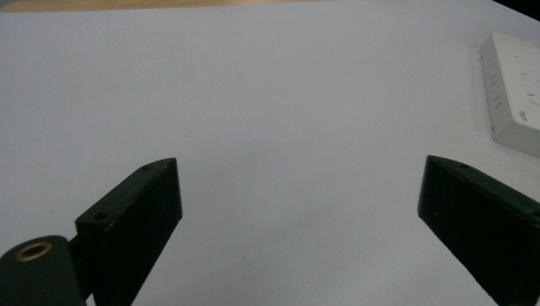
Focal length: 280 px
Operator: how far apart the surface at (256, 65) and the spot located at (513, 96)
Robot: 24.0 centimetres.
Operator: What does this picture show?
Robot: It shows two dark gripper jaws open over a mostly bare, pale surface, with part of a white box-like object at the right edge.
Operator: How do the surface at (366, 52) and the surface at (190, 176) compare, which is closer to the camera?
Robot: The surface at (190, 176).
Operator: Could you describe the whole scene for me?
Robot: A pale, mostly empty surface fills the view, with a tan strip along the top edge. Dark gripper jaws reach in from the lower left and lower right, and the left one has a brass-coloured ring near it. At the upper right is part of a white block with small slots or markings on it.
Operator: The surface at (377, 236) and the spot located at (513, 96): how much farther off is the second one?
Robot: 8.4 centimetres.
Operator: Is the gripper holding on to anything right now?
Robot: No, the gripper's jaws are open with nothing between them.
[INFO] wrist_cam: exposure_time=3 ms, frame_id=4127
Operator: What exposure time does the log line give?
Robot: 3 ms
